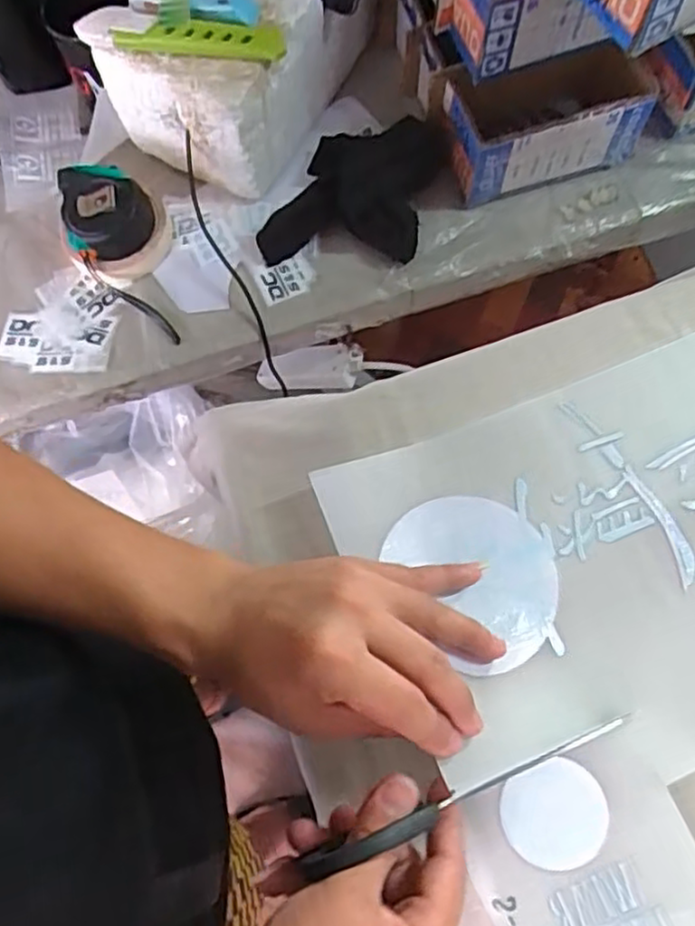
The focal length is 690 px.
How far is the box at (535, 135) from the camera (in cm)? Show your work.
Endpoints: (451, 142), (656, 98)
Actual size ≈ 17.8 cm
Size in the image = √((656 - 451)² + (142 - 98)²) = 210 px
Distance from the camera = focal length · actual size / size in the image = 690 · 17.8 / 210 = 58.5 cm
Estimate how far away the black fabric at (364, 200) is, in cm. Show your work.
Endpoints: (266, 264), (445, 132)
Actual size ≈ 19.3 cm
Size in the image = √((445 - 266)² + (264 - 132)²) = 222 px
Distance from the camera = focal length · actual size / size in the image = 690 · 19.3 / 222 = 60.0 cm
